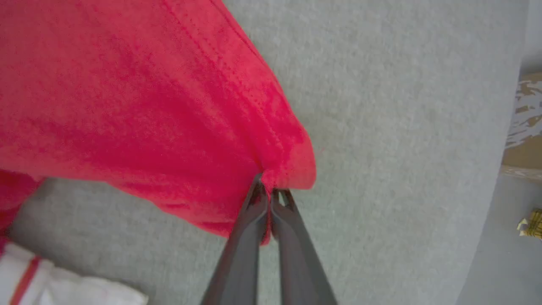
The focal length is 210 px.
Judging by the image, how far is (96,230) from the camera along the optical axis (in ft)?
0.303

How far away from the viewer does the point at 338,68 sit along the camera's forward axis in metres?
0.114

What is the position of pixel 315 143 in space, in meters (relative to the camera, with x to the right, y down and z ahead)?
(0.025, -0.004, 0.114)

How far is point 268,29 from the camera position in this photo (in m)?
0.101

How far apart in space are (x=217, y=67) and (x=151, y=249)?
9.2cm

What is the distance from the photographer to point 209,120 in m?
0.093

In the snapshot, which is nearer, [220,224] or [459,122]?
[220,224]

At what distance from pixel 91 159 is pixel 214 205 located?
0.054m

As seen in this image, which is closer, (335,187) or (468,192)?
(335,187)

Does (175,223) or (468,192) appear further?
(468,192)

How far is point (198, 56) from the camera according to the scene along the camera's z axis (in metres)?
0.089

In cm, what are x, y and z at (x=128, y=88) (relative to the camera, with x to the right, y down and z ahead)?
(-5.8, -2.6, 8.5)

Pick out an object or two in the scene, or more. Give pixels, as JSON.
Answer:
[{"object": "cardboard box", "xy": [523, 127]}]

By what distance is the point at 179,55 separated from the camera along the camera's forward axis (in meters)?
0.087

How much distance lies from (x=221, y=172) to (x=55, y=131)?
0.068 metres

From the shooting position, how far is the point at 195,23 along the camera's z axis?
0.289 feet

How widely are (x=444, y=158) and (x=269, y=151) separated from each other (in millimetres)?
135

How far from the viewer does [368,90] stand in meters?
0.121
